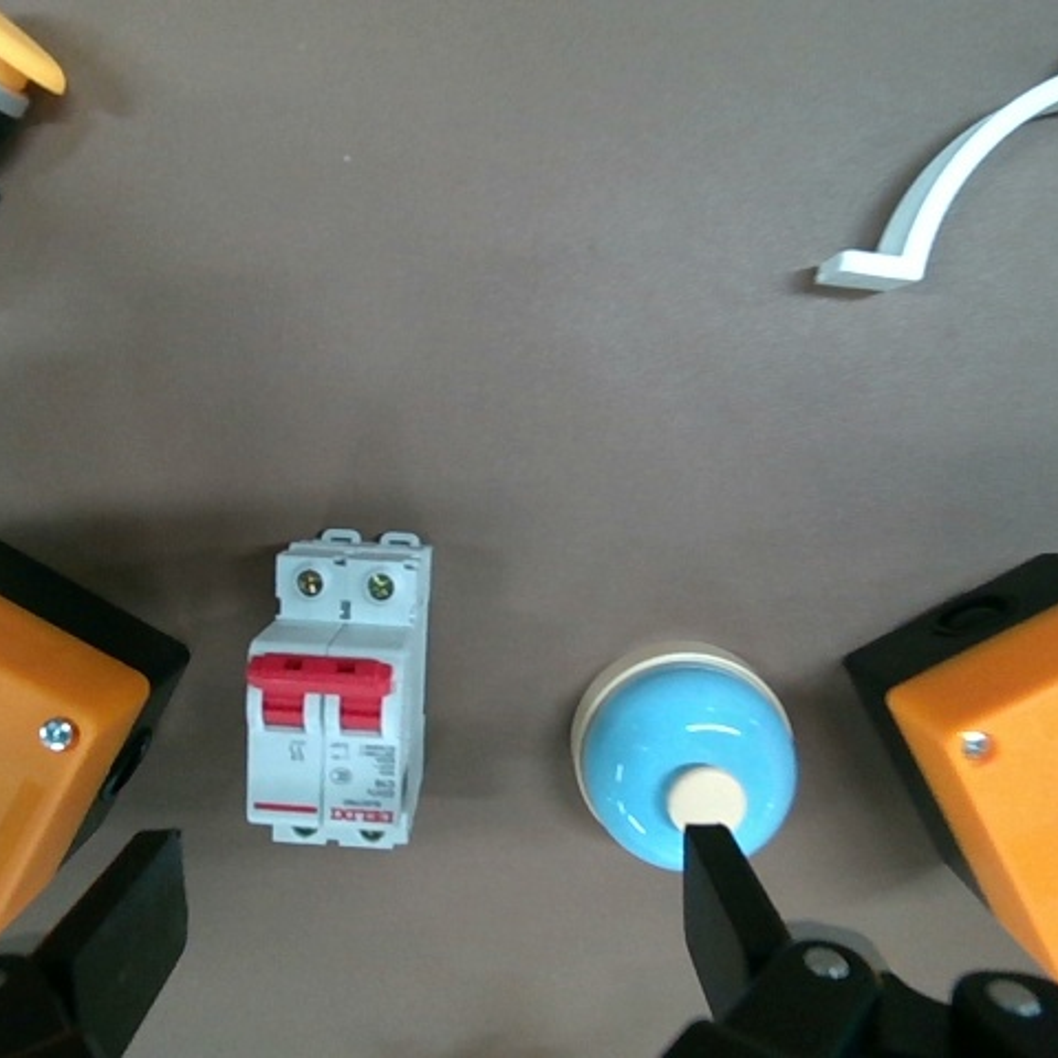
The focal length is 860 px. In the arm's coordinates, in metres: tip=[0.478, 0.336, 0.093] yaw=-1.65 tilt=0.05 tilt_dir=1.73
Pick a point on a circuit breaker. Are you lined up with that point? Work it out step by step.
Circuit breaker: pixel (338, 717)
Where the gripper would land: (467, 687)
Error right in the picture ≈ -0.024 m
Error up in the picture ≈ 0.015 m (measured in the arm's xy plane; from this camera angle, the point appears below the landing spot)
Picture right, in the arm's axes = (cos(yaw), sin(yaw)) = (cos(-1.65), sin(-1.65)) = (-0.079, -0.997)
Picture up, in the arm's axes = (-sin(yaw), cos(yaw)) = (0.997, -0.079)
Move = error right · picture right + error up · picture up = -0.024 · (-0.079, -0.997) + 0.015 · (0.997, -0.079) = (0.017, 0.023) m
Goal = tip + move = (0.478, 0.336) + (0.017, 0.023) = (0.495, 0.359) m
Distance to move = √(0.017² + 0.023²) = 0.029 m
Lined up (within 0.02 m)? 0.029 ≥ 0.02, so no
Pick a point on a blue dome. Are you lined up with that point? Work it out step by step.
Blue dome: pixel (686, 750)
Where the gripper would land: (467, 687)
Error right in the picture ≈ 0.060 m
Error up in the picture ≈ -0.004 m
Picture right, in the arm's axes = (cos(yaw), sin(yaw)) = (cos(-1.65), sin(-1.65)) = (-0.079, -0.997)
Picture up, in the arm's axes = (-sin(yaw), cos(yaw)) = (0.997, -0.079)
Move = error right · picture right + error up · picture up = 0.060 · (-0.079, -0.997) + (-0.004) · (0.997, -0.079) = (-0.009, -0.060) m
Goal = tip + move = (0.478, 0.336) + (-0.009, -0.060) = (0.469, 0.276) m
Distance to move = √((-0.009)² + (-0.060)²) = 0.061 m
Lined up (within 0.02 m)? 0.061 ≥ 0.02, so no
